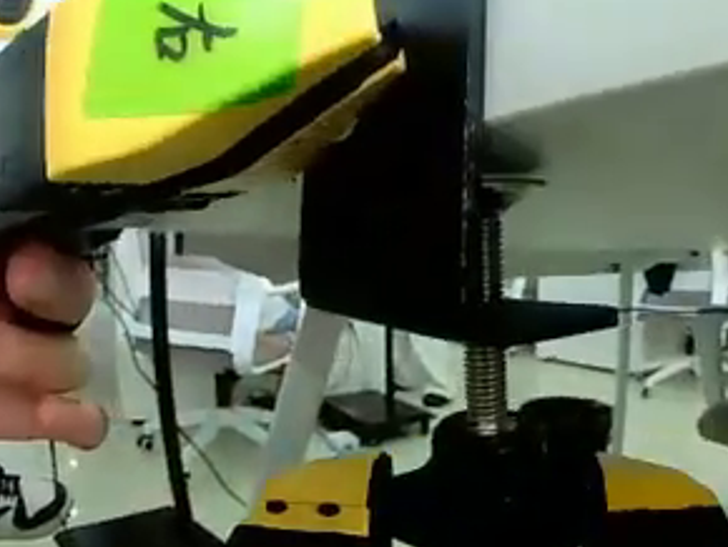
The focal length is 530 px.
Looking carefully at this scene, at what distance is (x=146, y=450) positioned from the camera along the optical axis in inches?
65.12

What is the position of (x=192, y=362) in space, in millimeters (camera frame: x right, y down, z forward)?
(-524, 273, 1530)

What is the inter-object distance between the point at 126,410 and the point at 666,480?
214.7cm

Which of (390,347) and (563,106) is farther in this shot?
(390,347)

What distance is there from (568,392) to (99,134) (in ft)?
8.858

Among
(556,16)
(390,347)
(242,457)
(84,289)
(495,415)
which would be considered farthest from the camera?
(390,347)

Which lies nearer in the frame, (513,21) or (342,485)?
(513,21)

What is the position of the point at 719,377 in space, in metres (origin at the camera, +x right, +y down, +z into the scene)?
(0.672, 0.229, 0.856)

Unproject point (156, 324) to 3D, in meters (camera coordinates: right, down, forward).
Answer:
(-0.388, 0.103, 0.934)

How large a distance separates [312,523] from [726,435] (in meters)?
0.906

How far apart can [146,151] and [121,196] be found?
0.081ft

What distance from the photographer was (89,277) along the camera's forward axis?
5.08 inches

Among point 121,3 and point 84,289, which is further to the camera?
point 84,289

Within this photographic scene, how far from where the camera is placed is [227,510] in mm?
1258

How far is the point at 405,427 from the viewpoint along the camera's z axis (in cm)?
194.3

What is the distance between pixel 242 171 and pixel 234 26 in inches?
1.23

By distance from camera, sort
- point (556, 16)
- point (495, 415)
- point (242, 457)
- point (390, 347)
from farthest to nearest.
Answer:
1. point (390, 347)
2. point (242, 457)
3. point (495, 415)
4. point (556, 16)

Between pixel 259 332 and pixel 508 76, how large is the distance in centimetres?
145.2

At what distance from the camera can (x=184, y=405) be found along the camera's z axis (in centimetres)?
159.6

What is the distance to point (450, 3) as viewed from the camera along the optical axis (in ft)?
0.205

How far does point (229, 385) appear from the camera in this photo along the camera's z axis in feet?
5.665

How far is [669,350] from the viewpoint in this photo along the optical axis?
2430mm

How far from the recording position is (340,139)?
8.5 cm
